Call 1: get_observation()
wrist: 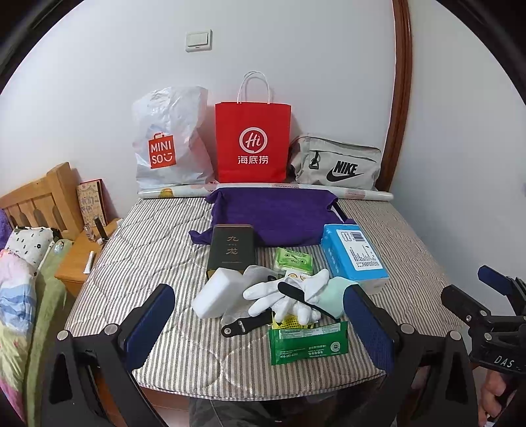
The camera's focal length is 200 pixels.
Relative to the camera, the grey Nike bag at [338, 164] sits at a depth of 24.1 in.
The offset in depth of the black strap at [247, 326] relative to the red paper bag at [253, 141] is -11.4 in.
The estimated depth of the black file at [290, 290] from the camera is 11.1 in.
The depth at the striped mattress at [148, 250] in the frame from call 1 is 16.1 in.
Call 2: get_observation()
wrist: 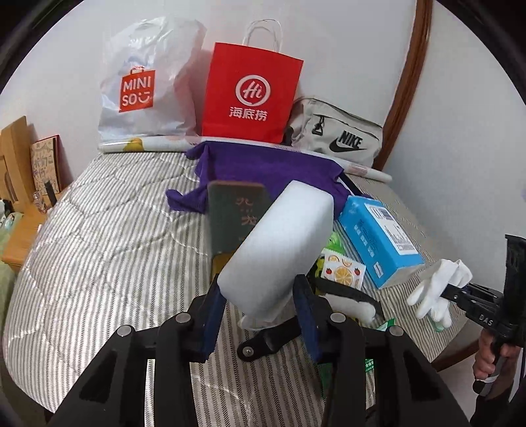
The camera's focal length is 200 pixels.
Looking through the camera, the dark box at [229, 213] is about 8.2 in away.
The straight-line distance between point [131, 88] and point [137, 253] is 14.2 in.
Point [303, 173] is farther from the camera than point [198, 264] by 8.9 in.
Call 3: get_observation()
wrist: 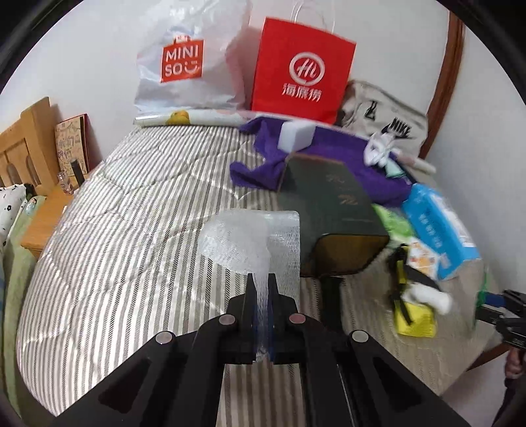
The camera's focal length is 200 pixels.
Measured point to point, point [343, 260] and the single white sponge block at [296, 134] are 9.0 in apart.
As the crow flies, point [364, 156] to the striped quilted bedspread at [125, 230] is 17.7 in.
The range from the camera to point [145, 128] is 13.8 in.
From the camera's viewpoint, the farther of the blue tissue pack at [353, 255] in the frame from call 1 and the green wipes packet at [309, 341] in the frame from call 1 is the blue tissue pack.
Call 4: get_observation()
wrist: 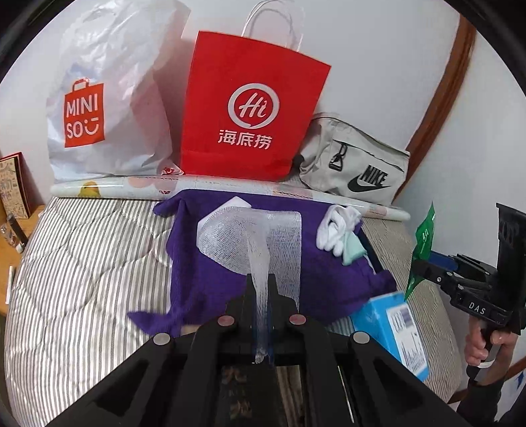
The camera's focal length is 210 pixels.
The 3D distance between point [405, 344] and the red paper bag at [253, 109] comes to 16.8 in.
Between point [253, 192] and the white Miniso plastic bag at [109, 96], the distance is 10.8 in.
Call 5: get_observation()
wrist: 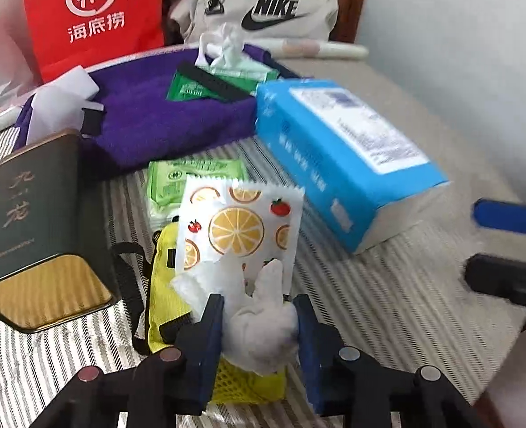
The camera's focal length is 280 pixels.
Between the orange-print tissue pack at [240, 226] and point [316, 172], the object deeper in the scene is point [316, 172].
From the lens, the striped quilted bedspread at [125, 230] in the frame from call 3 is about 7.2 in away.
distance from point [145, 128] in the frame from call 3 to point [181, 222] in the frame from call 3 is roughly 12.2 in
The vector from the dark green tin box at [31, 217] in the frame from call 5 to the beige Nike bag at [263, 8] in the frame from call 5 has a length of 18.8 in.
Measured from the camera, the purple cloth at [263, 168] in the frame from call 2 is 17.0 in away.
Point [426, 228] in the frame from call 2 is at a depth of 21.8 in.
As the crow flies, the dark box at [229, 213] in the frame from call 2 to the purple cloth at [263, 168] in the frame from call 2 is 10.1 in.
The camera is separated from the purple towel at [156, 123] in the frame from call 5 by 8.2 in.
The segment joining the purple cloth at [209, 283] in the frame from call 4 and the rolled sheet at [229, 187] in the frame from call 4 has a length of 6.3 in.
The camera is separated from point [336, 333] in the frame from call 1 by 10.4 in.
